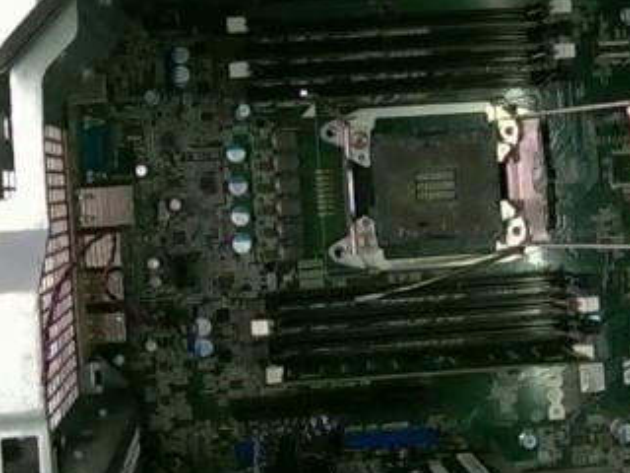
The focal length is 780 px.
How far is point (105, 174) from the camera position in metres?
0.349

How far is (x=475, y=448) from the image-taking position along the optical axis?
0.365 meters

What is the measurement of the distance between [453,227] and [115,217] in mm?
155

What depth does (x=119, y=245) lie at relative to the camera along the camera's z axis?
1.081 feet

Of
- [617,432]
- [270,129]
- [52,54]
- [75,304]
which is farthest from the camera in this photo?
[617,432]

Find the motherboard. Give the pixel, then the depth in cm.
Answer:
[174, 233], 35.8 cm

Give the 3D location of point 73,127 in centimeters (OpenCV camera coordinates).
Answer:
(-10.8, -4.9, 34.1)

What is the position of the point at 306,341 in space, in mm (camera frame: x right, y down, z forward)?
(-5, 47, 364)

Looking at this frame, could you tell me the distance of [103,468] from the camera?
0.895ft

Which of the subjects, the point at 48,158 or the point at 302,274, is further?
the point at 302,274

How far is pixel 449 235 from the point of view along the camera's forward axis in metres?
0.370

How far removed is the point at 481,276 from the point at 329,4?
14.5 cm

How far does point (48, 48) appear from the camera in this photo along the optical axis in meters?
0.217

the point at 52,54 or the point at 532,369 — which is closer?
the point at 52,54

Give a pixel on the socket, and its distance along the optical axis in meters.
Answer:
(428, 188), 0.367 meters

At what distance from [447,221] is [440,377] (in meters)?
0.072

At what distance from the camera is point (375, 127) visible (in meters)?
0.363

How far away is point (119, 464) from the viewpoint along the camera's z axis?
0.288 m

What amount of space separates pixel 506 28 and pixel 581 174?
0.077 metres
